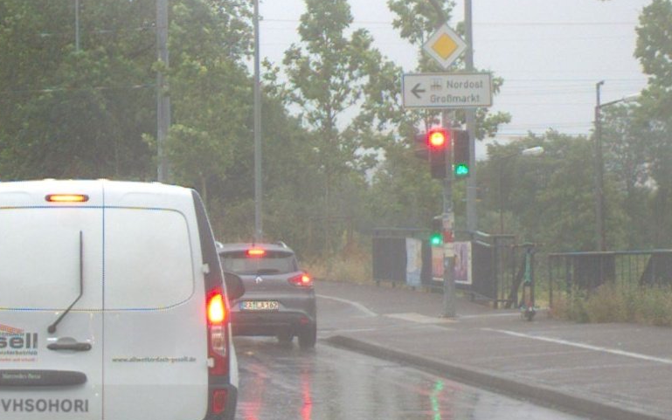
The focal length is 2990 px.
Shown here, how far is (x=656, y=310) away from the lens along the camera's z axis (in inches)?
1671

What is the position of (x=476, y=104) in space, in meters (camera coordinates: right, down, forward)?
(2.38, -1.77, 50.78)

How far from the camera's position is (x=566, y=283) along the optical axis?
50.9 m

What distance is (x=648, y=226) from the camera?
50.6 metres

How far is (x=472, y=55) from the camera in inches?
2004

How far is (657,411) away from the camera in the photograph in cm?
2353

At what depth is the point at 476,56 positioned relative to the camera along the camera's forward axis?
5090 centimetres

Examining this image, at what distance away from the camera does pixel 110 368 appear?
51.3 ft

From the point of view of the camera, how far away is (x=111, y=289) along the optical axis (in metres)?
15.7

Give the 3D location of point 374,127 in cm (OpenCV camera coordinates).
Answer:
(101, -215, 7881)

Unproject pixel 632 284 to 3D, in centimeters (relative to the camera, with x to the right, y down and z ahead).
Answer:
(439, 109, 4451)

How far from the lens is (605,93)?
50.6 m
